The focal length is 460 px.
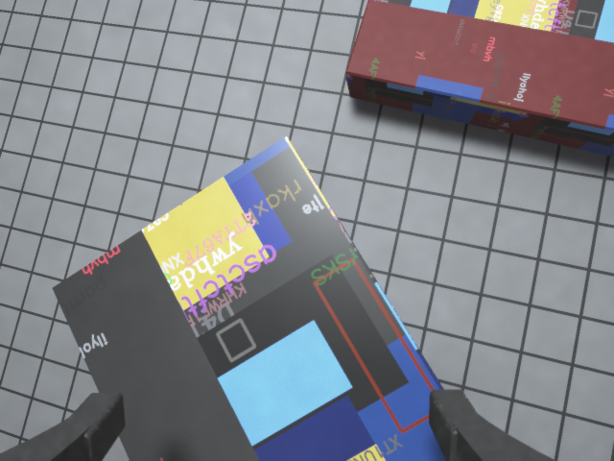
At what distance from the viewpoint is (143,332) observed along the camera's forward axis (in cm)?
19.2

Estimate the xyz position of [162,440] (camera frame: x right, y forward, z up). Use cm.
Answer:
(-5.8, 18.4, -8.5)

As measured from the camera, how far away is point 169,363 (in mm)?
188

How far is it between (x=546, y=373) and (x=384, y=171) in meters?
0.106

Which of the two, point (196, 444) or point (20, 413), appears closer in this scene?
point (196, 444)

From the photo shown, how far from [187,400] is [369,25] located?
17.0 cm

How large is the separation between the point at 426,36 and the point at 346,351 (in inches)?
5.07

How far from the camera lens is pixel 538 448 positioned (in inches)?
7.07

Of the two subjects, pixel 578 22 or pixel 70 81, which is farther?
pixel 70 81

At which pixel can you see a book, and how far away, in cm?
(251,330), 18.4 cm

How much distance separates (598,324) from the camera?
0.596 feet

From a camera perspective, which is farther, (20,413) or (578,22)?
(20,413)

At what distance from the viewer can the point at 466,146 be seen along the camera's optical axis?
0.656 feet

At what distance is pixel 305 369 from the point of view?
0.178m

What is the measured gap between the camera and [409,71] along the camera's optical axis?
183mm

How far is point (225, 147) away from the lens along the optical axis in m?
0.220

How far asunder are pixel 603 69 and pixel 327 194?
4.58 inches

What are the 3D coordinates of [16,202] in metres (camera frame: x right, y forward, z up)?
(-0.151, 0.238, 0.015)
